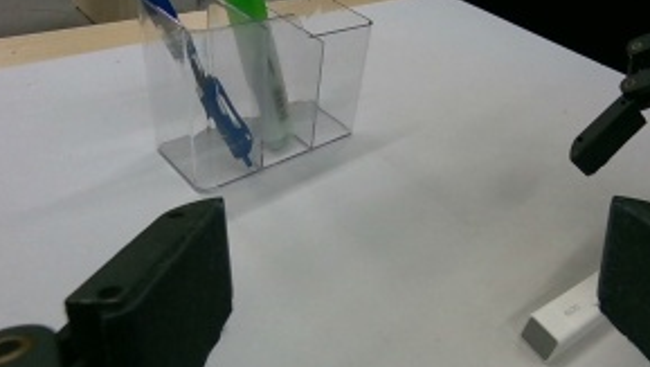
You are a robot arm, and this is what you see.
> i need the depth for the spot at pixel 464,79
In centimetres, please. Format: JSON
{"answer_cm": 46.4}
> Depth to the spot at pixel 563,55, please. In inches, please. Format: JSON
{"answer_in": 21.5}
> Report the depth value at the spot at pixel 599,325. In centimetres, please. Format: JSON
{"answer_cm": 24.6}
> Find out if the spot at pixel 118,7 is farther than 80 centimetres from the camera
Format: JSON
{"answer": true}
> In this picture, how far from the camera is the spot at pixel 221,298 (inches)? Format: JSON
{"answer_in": 3.7}
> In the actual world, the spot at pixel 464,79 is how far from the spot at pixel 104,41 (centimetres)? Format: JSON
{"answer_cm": 34.2}
